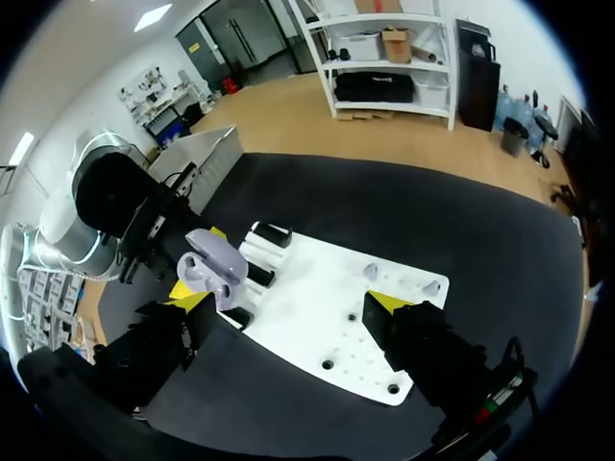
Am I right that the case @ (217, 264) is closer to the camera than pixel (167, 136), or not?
Yes
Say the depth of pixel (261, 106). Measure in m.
2.63
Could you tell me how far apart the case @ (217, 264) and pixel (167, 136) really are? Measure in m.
4.11
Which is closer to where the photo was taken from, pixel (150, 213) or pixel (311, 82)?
pixel (150, 213)
